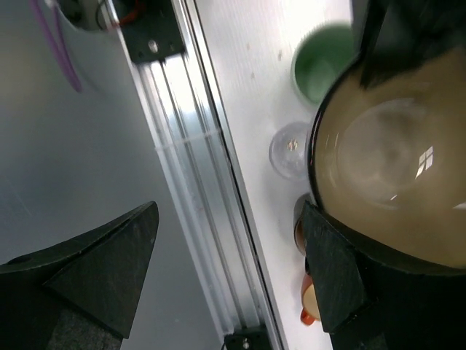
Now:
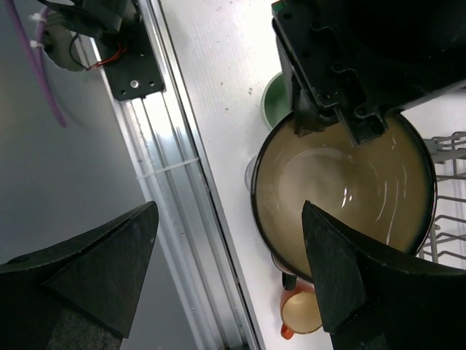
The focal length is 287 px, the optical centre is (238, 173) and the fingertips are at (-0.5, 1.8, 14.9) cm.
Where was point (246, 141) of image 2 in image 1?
[273, 112]
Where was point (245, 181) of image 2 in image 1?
[269, 156]
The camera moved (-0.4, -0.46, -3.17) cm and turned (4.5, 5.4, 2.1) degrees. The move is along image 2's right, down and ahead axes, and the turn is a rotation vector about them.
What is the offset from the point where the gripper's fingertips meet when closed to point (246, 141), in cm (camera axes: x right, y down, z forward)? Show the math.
Same point in image 1: (273, 112)
Lens distortion: small
With the camera's turn undone = (273, 112) rotated by (-4.5, -5.4, -2.1) degrees = (244, 135)
Disparity in y = 135 - 141 = -6 px, too small to triangulate
Depth ≈ 40.7 cm
Right of the camera = (x - centre x) · depth / focal length = (246 - 238) · 40.7 / 287 = 1.1 cm
Down from the camera = (y - centre y) · depth / focal length = (141 - 173) · 40.7 / 287 = -4.5 cm
From the fingertips = (right, down, depth) - fingertips = (1.1, -4.5, 40.7) - (-0.5, 1.8, 14.9) = (1.6, -6.3, 25.8) cm
Between the fingers? no
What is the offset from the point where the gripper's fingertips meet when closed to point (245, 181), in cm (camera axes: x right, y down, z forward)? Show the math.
Same point in image 1: (269, 156)
Lens distortion: small
With the camera's turn undone = (269, 156) rotated by (-4.5, -5.4, -2.1) degrees = (242, 178)
Disparity in x = 242 - 245 = -3 px, too small to triangulate
Depth ≈ 41.4 cm
Right of the camera = (x - centre x) · depth / focal length = (245 - 238) · 41.4 / 287 = 1.0 cm
Down from the camera = (y - centre y) · depth / focal length = (181 - 173) · 41.4 / 287 = 1.2 cm
From the fingertips = (right, down, depth) - fingertips = (1.0, 1.2, 41.4) - (-0.5, 1.8, 14.9) = (1.5, -0.6, 26.5) cm
Between the fingers? no
